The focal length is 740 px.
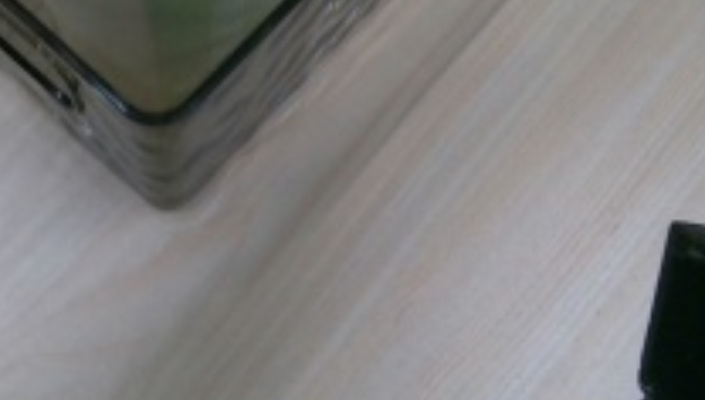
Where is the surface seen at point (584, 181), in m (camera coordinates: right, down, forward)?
(0.076, -0.006, 0.264)

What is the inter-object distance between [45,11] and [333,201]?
0.122 metres

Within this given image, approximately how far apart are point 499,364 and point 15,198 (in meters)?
0.164

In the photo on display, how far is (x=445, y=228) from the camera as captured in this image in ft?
0.822

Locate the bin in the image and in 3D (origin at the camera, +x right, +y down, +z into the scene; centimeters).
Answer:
(167, 147), at (-4.6, -1.3, 17.9)

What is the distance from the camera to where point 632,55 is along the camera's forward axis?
28.2 cm

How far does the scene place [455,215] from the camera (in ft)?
0.828

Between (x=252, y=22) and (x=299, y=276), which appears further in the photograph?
(x=299, y=276)

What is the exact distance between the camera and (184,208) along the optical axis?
0.237 metres

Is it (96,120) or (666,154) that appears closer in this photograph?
(96,120)

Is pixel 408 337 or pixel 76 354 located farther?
pixel 408 337

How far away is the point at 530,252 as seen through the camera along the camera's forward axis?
253 millimetres

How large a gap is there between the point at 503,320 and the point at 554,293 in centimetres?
1.9

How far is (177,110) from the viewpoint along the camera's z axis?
0.545ft

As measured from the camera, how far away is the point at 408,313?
0.240 meters

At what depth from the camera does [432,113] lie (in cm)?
26.2

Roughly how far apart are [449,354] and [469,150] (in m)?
0.069

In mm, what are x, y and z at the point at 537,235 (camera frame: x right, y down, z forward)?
(59, 12, 256)
